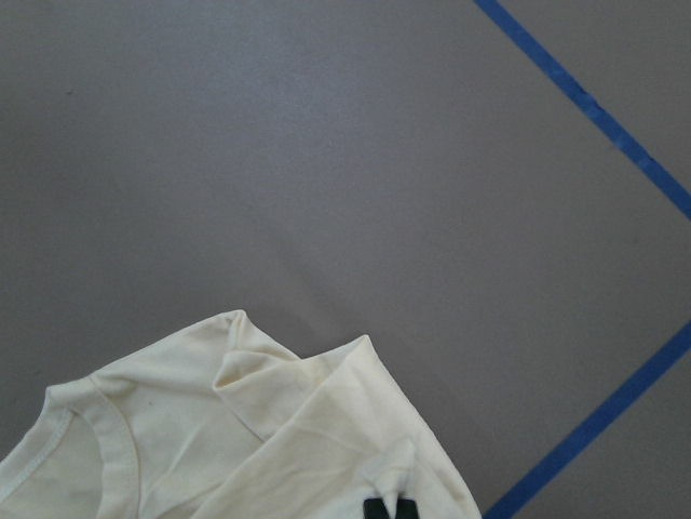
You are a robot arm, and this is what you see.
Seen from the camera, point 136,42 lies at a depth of 290 mm.
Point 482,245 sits 265 mm from the camera.
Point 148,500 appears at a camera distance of 249 mm.
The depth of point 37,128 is 285 mm.
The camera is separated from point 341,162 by 274 mm.
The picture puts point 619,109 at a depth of 272 mm.
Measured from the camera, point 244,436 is 252 mm away.
